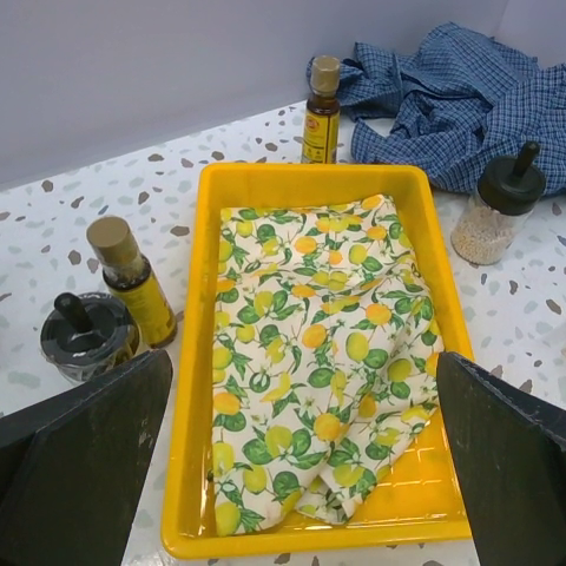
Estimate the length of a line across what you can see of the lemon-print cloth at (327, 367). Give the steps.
True size ≈ 31.8 cm
Opposite edges: (327, 206), (327, 520)
Size in the image = 520 - 206 = 314 px
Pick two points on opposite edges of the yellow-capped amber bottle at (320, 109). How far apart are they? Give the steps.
True size ≈ 3.4 cm
Opposite edges: (307, 108), (338, 111)
Size in the image = √((338 - 307)² + (111 - 108)²) = 31 px
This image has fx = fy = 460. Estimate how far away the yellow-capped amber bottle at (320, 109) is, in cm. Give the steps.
Distance = focal length · true size / size in the image = 460 · 3.4 / 31 = 50.5 cm
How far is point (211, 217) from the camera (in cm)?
47.0
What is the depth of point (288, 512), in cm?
34.8
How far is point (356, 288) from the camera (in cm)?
44.4
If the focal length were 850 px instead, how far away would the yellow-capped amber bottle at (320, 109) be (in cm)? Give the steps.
Distance = focal length · true size / size in the image = 850 · 3.4 / 31 = 93.2 cm
